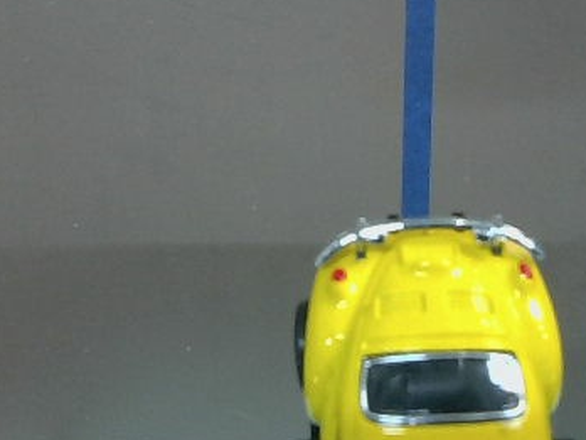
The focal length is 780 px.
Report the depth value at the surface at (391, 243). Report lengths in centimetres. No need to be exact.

14 centimeters.

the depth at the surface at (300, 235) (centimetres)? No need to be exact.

28 centimeters.

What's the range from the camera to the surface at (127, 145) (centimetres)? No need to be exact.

28 centimeters.

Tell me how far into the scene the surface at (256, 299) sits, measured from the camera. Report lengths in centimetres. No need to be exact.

29 centimeters.

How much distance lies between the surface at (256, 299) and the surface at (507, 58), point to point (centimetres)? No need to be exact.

13 centimeters.

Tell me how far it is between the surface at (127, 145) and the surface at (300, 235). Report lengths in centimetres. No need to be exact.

7 centimeters.

